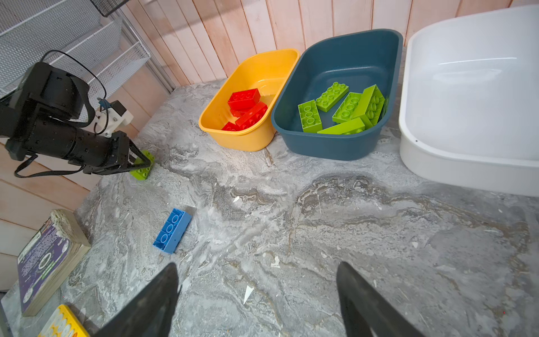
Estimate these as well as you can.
How far do the fingertips need to slide left or right to match up with the dark teal container at [356, 60]?
=> 7.8 in right.
Say the move that gets the fingers lined up with the white tub at [468, 118].
=> 11.2 in right / 1.1 in up.
Along the direction of approach, how far does the dark teal container at [356, 60] lie ahead of the tips?
=> 14.8 in.
find the forward offset of the blue lego at [169, 236] from the fingertips along the gripper's pointing direction
=> 6.8 in.
Please tell me the depth of the white tub at [468, 118] as seen from the camera.
=> 10.1 in.
How much do the fingers need to go left or right to get in line with the blue lego at [169, 236]?
=> 6.0 in left.
